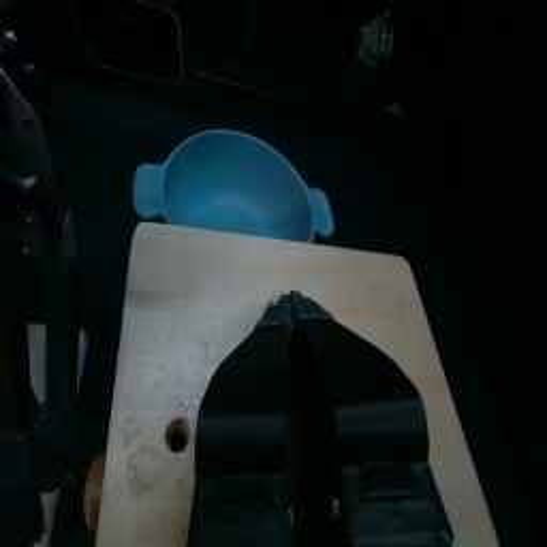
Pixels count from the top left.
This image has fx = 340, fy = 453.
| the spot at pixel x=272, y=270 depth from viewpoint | 19.2 centimeters. |
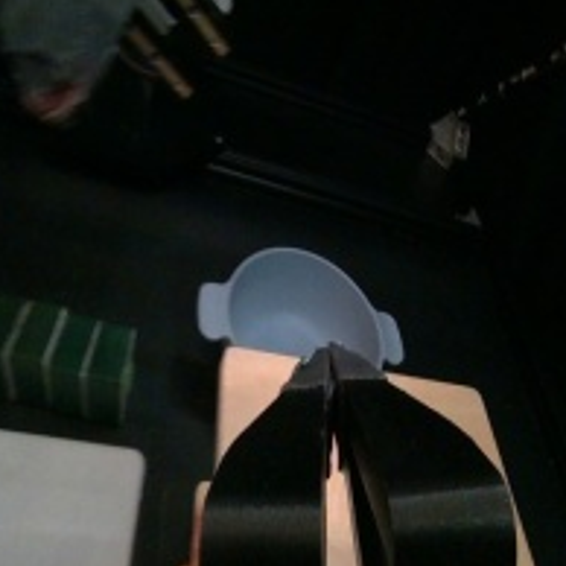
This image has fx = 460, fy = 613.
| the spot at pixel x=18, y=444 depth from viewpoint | 34.1 centimeters. |
